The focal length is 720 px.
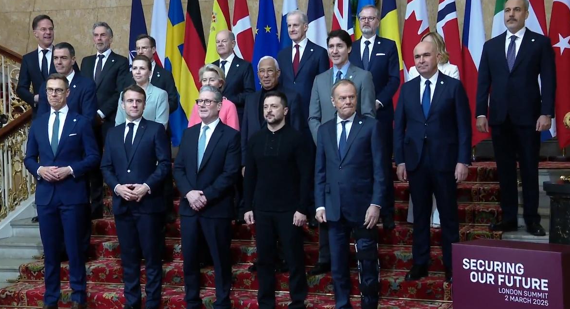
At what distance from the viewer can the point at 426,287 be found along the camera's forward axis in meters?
4.34

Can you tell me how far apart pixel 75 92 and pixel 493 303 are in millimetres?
3585

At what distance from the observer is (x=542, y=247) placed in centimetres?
237

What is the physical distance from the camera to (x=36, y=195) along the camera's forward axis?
15.5ft

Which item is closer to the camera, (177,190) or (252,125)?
(252,125)

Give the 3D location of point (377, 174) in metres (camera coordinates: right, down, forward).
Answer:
(0.51, 0.11, 4.00)

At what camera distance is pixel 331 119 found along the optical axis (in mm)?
4223

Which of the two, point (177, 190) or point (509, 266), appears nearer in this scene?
point (509, 266)

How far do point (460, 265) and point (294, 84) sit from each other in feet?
8.49

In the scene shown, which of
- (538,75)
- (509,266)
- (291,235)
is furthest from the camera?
(538,75)

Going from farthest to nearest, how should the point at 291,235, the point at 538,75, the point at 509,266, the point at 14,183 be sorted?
the point at 14,183 > the point at 538,75 > the point at 291,235 > the point at 509,266

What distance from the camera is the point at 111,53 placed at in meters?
5.64

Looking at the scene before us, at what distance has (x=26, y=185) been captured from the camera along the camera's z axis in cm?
610

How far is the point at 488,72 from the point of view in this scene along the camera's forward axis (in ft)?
15.6

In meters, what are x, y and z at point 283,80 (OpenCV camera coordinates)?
(-0.01, -0.51, 4.96)

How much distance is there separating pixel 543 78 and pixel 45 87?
3351 mm

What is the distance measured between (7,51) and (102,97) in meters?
1.73

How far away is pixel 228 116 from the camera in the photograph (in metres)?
4.84

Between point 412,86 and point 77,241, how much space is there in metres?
2.36

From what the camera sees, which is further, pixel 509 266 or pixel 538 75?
pixel 538 75

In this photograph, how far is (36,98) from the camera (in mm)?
5342

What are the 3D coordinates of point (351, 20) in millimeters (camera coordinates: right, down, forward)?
(627, -1271, 6810)

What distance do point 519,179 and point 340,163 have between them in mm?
2054
